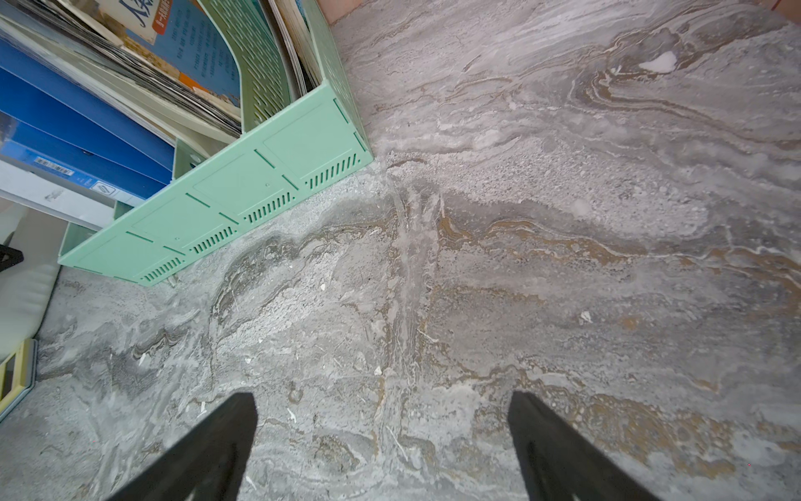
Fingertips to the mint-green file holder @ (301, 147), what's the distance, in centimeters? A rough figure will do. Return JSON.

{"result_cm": 22}

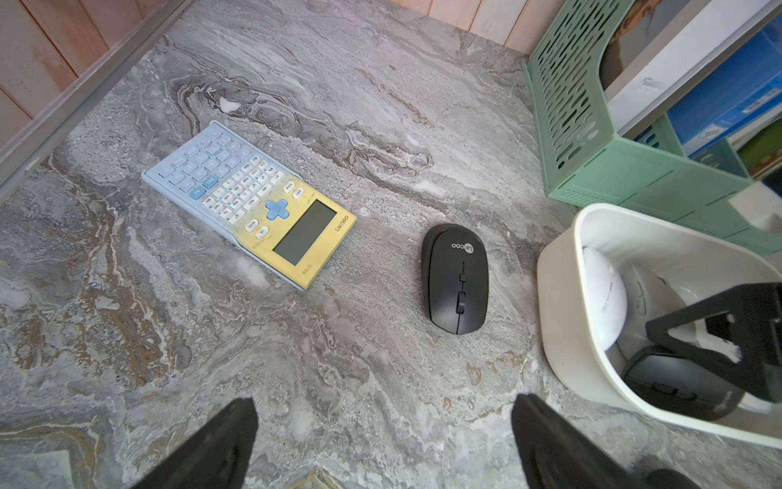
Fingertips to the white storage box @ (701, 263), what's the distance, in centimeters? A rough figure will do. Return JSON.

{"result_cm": 38}

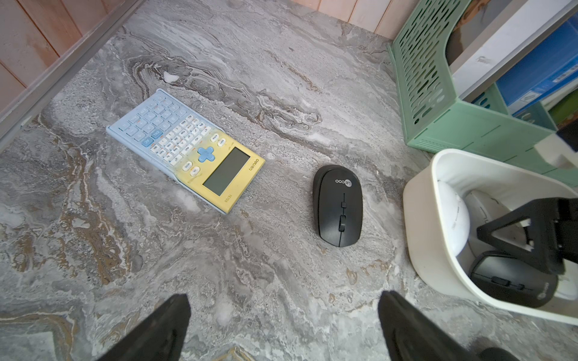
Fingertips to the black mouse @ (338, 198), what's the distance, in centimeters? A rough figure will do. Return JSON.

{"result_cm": 15}

